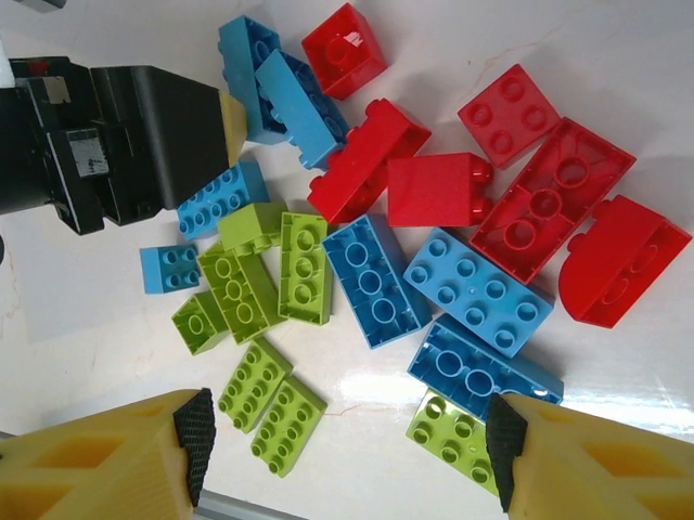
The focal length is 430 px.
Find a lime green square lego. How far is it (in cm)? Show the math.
Pixel: (293, 417)
Edge pixels: (267, 415), (308, 438)
Apparent size = √((308 − 267)² + (438 − 415)²) = 47 px
Physical size ≈ 3.1 cm
Distance = focal length × physical size / apparent size = 430 × 3.1 / 47 = 28.4 cm
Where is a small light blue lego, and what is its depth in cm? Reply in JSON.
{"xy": [236, 189], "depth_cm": 25.9}
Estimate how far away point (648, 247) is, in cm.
16.0
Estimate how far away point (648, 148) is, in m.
0.17
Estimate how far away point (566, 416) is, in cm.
7.7
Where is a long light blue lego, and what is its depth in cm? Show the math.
Pixel: (364, 254)
Edge pixels: (350, 224), (403, 335)
Apparent size = √((403 − 350)² + (335 − 224)²) = 123 px
Physical size ≈ 6.3 cm
Distance = focal length × physical size / apparent size = 430 × 6.3 / 123 = 22.0 cm
